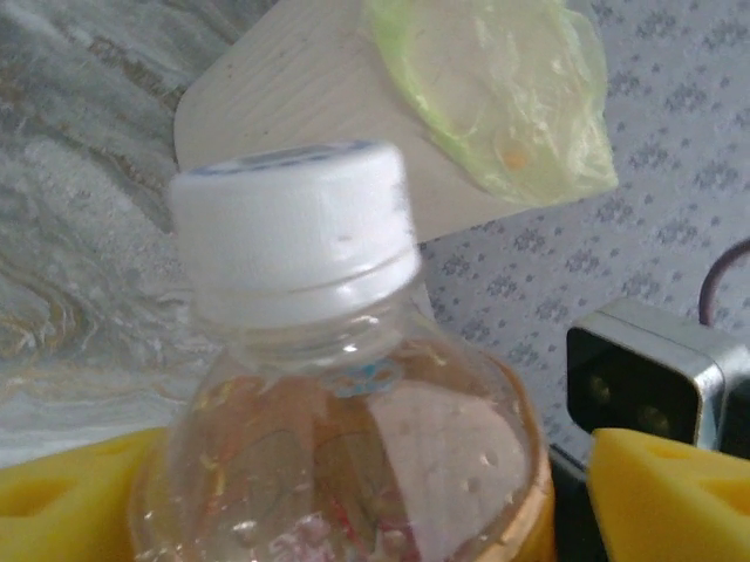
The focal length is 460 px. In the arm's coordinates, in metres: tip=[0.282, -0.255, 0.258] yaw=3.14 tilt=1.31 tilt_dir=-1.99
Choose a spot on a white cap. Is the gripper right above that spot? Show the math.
White cap: at (293, 217)
Spot straight below the gripper: left of the image
Offset right in the image: about -0.041 m, ignoring height (the point only appears right of the landing spot because of the viewpoint)
Offset up in the image: about 0.029 m
Image right, in the arm's axes = (cos(yaw), sin(yaw)) = (cos(3.14), sin(3.14)) = (-1.000, 0.002)
Image up, in the arm's axes = (-sin(yaw), cos(yaw)) = (-0.002, -1.000)
Move = offset right * image right + offset up * image up = -0.041 * (-1.000, 0.002) + 0.029 * (-0.002, -1.000) = (0.041, -0.029) m
Target = tip + move = (0.282, -0.255) + (0.041, -0.029) = (0.323, -0.284) m
Distance to move = sqrt(0.041^2 + (-0.029)^2) = 0.050 m
Lined up (within 0.02 m)? 0.050 >= 0.02, so no
